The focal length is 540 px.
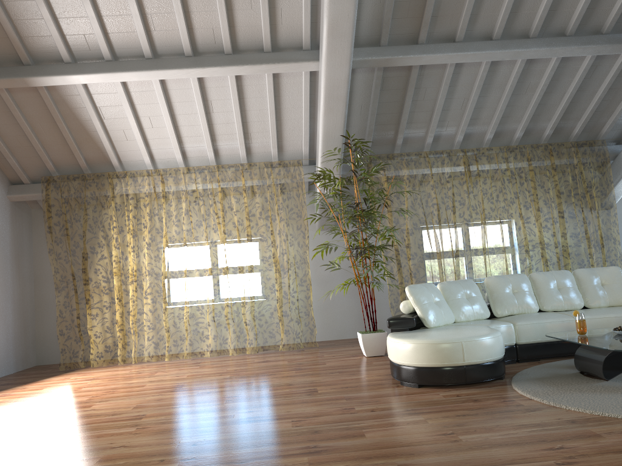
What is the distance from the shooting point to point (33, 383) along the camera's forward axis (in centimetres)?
601

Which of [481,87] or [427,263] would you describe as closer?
[481,87]

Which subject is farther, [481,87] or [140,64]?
[481,87]

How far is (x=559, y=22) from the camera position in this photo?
6.00 meters

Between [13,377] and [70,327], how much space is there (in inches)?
389

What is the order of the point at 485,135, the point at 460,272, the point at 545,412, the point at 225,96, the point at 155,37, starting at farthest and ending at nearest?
the point at 460,272, the point at 485,135, the point at 225,96, the point at 155,37, the point at 545,412

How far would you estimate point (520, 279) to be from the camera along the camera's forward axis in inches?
216

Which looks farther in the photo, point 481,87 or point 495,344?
point 481,87

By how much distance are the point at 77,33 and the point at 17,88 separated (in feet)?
3.73

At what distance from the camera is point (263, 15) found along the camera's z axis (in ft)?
18.0

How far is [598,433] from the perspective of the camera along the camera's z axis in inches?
108

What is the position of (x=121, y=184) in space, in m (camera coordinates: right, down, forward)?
(-5.55, -1.43, 15.79)

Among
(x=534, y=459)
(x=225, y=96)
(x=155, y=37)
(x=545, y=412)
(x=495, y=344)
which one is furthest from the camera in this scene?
(x=225, y=96)

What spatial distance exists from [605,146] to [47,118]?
11.8 metres

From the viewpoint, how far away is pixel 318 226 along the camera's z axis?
8.08 metres

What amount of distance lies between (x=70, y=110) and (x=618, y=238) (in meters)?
11.0

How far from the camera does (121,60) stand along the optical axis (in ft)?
19.3

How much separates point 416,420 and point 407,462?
0.73 metres

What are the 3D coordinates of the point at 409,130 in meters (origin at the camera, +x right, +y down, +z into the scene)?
(1.33, -1.39, 7.30)

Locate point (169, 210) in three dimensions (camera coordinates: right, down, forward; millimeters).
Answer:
(-4070, -639, 15525)

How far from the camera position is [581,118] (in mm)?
7414

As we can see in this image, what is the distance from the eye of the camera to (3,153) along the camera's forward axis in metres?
6.85

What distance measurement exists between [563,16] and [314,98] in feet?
9.59
